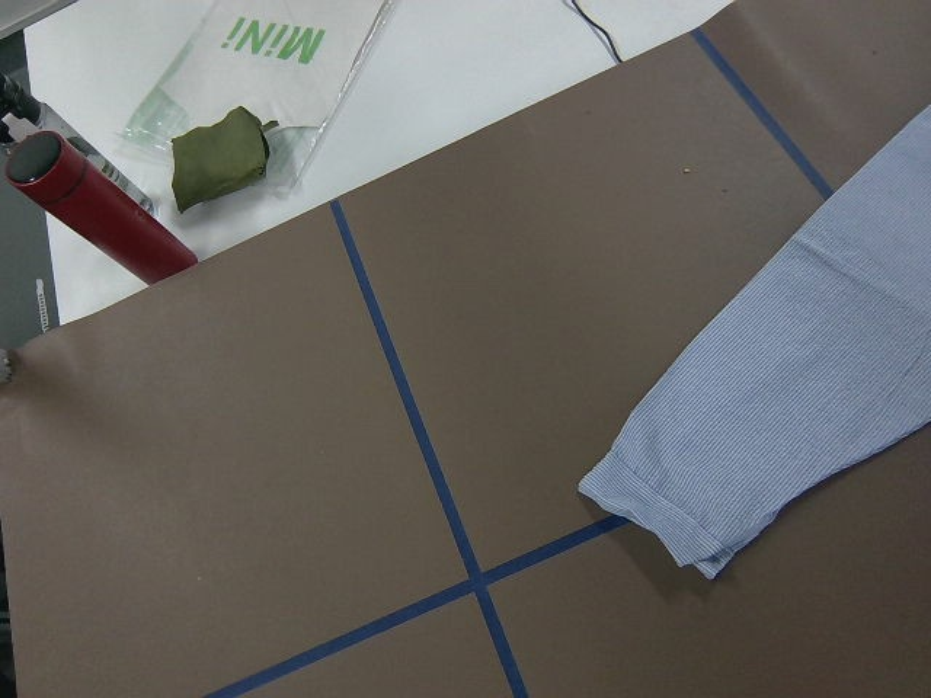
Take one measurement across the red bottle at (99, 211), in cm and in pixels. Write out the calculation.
Real span ≈ 6.0 cm
Endpoints: (80, 235), (118, 189)
Span in pixels = √((118 − 80)² + (235 − 189)²) = 60 px
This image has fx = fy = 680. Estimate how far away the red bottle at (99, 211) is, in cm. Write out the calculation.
Distance = focal length × real span / span in pixels = 680 × 6.0 / 60 = 68.0 cm
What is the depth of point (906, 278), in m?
0.54
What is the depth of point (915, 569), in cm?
46.1
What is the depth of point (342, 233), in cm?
67.0
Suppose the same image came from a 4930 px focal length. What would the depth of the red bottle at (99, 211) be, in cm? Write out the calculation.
Distance = focal length × real span / span in pixels = 4930 × 6.0 / 60 = 493.0 cm
